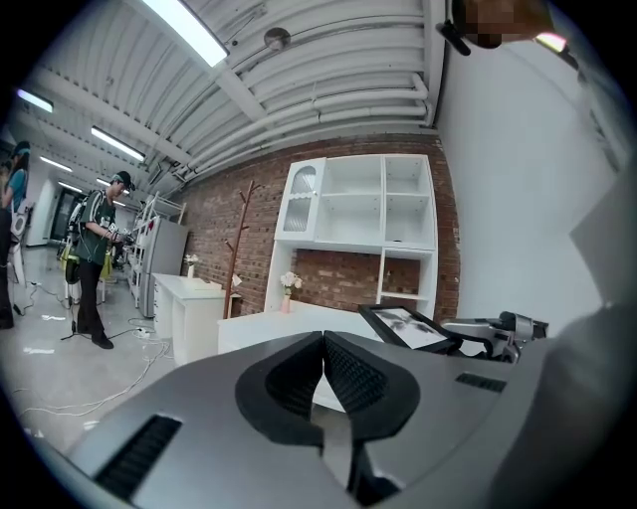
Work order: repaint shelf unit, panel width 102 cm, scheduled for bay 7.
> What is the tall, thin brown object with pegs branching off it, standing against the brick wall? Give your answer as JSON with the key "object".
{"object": "coat rack"}
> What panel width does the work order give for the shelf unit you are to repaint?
The work order gives a panel width of 102 cm.
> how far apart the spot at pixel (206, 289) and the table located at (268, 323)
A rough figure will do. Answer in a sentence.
A straight line from the spot at pixel (206, 289) to the table located at (268, 323) would be 998 millimetres long.
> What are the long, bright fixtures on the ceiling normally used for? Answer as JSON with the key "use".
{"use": "lighting the room"}
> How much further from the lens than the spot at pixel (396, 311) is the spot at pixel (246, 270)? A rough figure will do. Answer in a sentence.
Taking the spot at pixel (396, 311) as the reference, the spot at pixel (246, 270) is farther away by 1222 millimetres.
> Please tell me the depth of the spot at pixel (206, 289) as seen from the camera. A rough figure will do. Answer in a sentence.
In this image, the depth of the spot at pixel (206, 289) is roughly 1298 millimetres.
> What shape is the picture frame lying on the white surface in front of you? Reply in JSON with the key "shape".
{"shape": "rectangular"}
